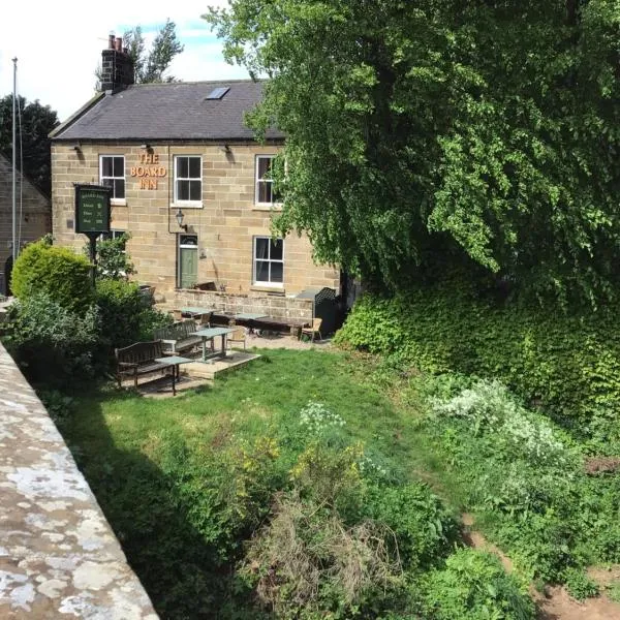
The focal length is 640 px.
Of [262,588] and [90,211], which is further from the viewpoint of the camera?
[90,211]

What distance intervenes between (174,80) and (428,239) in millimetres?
44481

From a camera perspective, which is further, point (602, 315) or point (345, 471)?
point (602, 315)

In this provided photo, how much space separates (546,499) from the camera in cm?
971

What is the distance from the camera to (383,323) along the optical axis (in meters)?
14.9

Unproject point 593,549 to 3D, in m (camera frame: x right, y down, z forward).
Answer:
(4.18, 3.52, 9.38)

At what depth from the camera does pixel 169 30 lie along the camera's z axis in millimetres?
53562

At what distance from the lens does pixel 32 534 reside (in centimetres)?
274

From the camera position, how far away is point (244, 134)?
68.6 ft

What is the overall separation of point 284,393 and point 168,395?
2111 millimetres

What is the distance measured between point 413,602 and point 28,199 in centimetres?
3043

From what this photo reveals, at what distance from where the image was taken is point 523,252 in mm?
13562

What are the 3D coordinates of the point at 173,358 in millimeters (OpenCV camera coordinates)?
(-2565, 900, 11938)

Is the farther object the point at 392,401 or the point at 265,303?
the point at 265,303

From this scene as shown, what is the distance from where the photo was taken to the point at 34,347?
10523mm

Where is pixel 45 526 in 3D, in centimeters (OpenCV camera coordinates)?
(-116, 95, 281)

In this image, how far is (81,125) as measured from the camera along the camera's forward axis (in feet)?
78.8

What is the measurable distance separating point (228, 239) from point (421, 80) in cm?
1074

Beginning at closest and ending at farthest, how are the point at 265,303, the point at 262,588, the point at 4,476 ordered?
1. the point at 4,476
2. the point at 262,588
3. the point at 265,303

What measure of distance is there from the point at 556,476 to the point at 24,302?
9515 millimetres

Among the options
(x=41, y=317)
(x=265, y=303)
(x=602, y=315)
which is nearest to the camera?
(x=41, y=317)

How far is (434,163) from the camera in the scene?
1317cm

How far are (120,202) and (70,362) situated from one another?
526 inches
